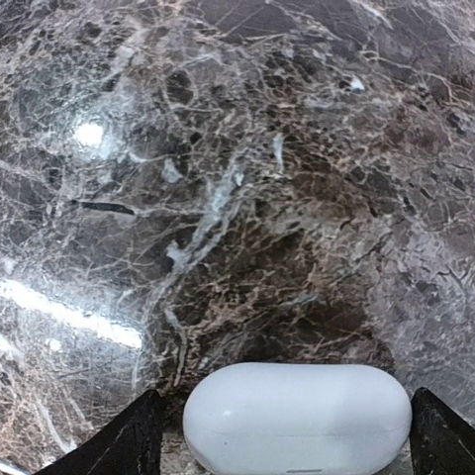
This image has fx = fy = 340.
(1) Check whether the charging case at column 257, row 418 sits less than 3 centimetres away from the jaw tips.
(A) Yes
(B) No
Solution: A
